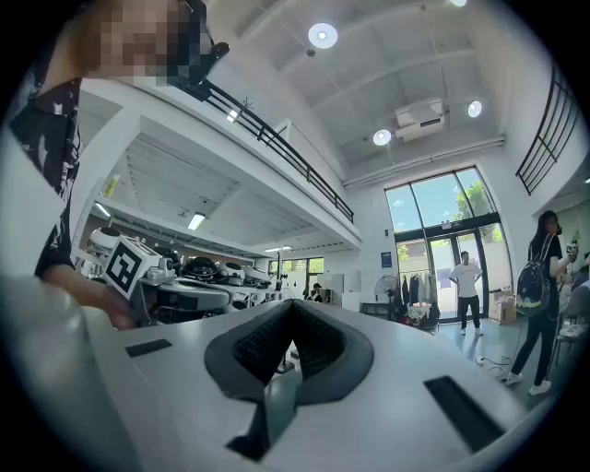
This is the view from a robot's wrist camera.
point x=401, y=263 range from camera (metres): 3.73
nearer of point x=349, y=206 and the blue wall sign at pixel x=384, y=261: blue wall sign at pixel x=384, y=261
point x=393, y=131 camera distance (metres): 3.42
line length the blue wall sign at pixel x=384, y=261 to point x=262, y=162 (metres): 4.38
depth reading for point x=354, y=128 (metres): 3.90
